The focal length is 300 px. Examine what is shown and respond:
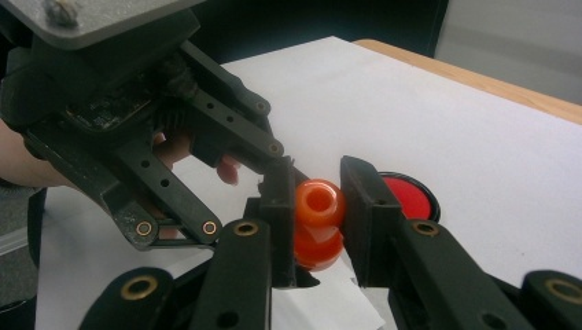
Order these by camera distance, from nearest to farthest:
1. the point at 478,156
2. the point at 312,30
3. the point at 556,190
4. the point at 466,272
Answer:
the point at 466,272
the point at 556,190
the point at 478,156
the point at 312,30

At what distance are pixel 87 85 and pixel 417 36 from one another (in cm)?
141.0

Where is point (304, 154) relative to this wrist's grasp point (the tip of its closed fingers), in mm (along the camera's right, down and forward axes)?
(5, -17, 190)

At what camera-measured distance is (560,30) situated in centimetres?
119.0

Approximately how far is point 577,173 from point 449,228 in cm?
14.4

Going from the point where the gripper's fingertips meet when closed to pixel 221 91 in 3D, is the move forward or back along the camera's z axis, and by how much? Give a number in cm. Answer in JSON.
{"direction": "forward", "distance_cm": 3.0}

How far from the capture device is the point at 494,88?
1.419 feet

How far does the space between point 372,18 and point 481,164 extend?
3.134 ft

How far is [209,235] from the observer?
0.111 meters

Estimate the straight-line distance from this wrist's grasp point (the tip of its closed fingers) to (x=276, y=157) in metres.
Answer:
0.029

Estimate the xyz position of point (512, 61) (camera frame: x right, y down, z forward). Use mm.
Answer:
(1015, -472, 1352)

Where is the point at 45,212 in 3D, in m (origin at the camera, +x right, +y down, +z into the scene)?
(-0.211, 0.041, 0.256)

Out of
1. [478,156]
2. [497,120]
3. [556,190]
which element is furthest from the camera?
[497,120]

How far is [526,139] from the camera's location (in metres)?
0.303

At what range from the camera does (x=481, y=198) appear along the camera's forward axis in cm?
24.4

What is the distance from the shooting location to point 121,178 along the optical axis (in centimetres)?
11.2

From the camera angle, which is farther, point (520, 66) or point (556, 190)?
point (520, 66)

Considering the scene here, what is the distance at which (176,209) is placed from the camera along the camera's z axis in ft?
0.359

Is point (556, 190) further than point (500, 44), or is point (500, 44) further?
point (500, 44)

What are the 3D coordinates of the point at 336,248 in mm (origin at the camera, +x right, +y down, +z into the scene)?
(15, 27, 97)

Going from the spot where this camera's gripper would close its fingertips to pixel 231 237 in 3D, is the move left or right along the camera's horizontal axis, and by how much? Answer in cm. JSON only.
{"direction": "left", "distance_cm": 2.2}

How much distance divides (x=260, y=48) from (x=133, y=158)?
60.7cm

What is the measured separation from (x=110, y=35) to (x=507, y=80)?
174.5 centimetres

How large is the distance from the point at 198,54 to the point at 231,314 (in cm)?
12.3

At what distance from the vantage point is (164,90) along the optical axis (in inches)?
4.74

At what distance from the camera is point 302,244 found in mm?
95
